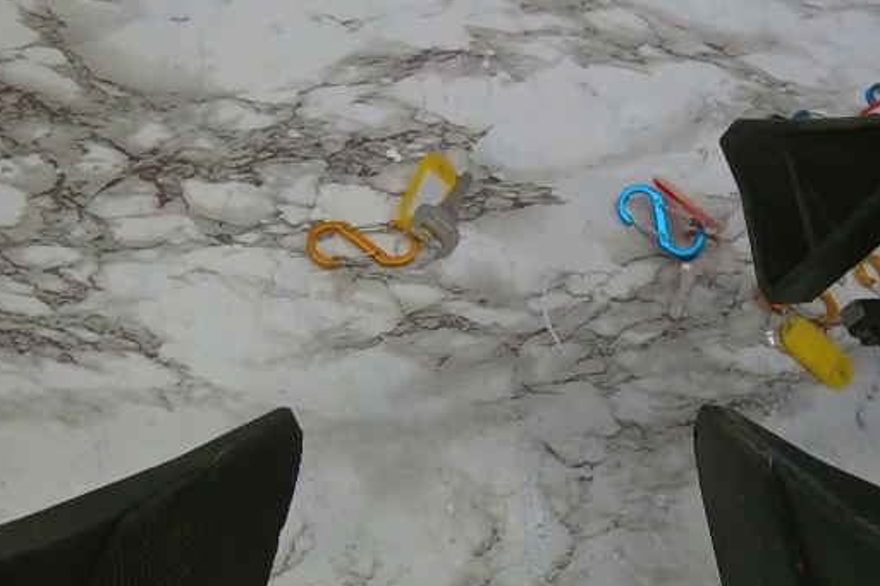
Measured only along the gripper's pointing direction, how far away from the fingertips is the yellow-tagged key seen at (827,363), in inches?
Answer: The yellow-tagged key seen at (827,363): 5.7 in.
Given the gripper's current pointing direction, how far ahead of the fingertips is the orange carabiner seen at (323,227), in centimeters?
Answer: Around 15.9 cm forward.
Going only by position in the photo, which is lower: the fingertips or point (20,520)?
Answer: In the photo, point (20,520) appears lower than the fingertips.
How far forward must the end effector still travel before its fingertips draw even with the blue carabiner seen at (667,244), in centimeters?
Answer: 19.5 cm from the fingertips.
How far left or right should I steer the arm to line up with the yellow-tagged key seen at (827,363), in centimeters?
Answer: 17.2 cm to the right or so.
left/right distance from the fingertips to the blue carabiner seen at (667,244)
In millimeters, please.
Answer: About 84 mm to the right, I think.
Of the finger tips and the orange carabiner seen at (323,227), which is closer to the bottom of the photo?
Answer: The finger tips are closer to the bottom edge than the orange carabiner seen at (323,227).
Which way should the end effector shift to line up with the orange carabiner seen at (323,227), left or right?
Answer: Pretty sure it's left.
